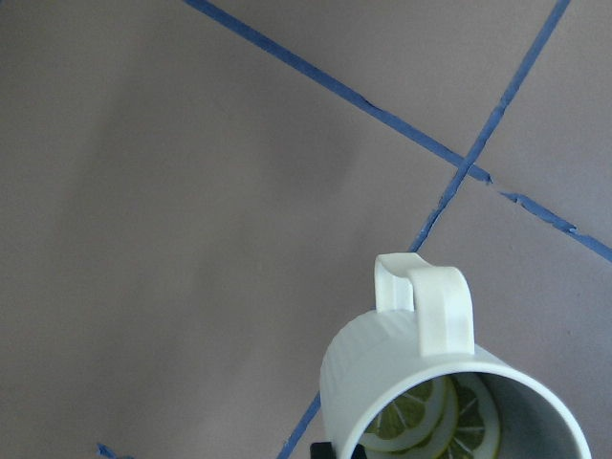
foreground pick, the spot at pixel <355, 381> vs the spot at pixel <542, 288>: The spot at pixel <355, 381>.
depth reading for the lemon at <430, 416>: 7.1 inches.
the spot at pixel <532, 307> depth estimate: 16.6 inches.
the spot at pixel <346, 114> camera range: 14.9 inches.
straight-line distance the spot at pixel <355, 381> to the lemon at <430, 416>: 1.8 inches.
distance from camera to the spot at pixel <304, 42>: 14.4 inches.
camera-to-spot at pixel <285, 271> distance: 15.7 inches.
